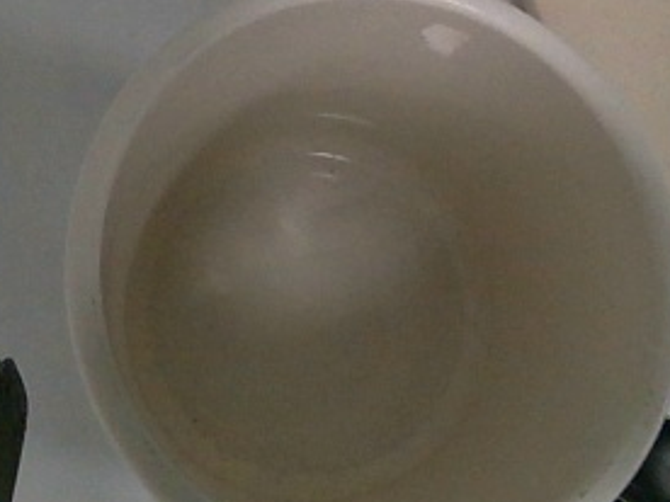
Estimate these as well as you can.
far object the spot at [331, 394] vs the spot at [159, 122]: the spot at [331, 394]
the spot at [401, 362] camera range: 22.8 cm
distance camera to the spot at [537, 15]: 24.2 cm
camera range to the spot at [263, 243]: 22.7 cm
the spot at [663, 10] camera distance: 25.7 cm
